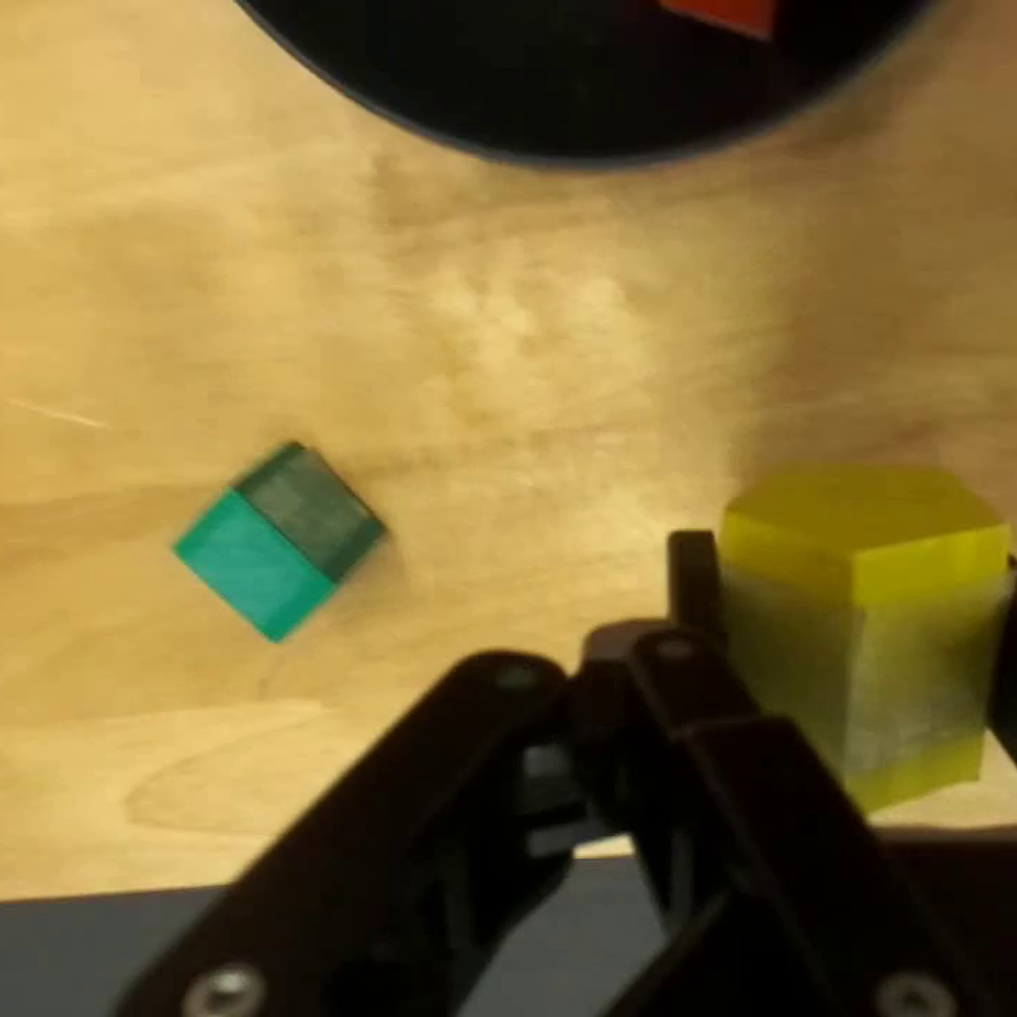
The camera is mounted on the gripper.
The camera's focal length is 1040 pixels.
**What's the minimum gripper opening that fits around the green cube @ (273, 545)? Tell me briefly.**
Width-wise, the green cube @ (273, 545) comes in at 46 mm.

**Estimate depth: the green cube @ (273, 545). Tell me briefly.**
Along the camera's viewing axis, the green cube @ (273, 545) is 264 mm out.

